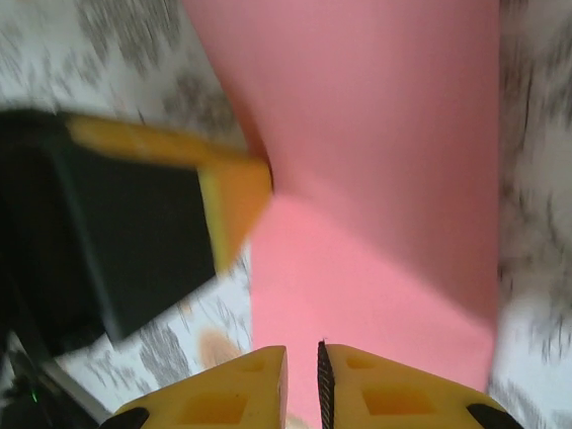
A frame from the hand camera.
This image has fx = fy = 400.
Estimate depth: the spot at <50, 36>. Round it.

22 cm

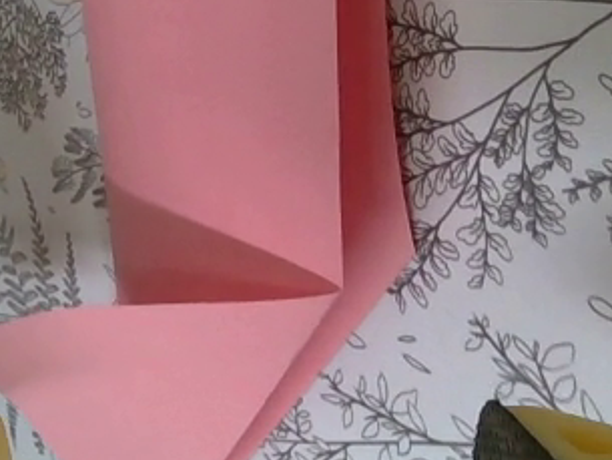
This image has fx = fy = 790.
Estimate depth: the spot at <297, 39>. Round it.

14 cm

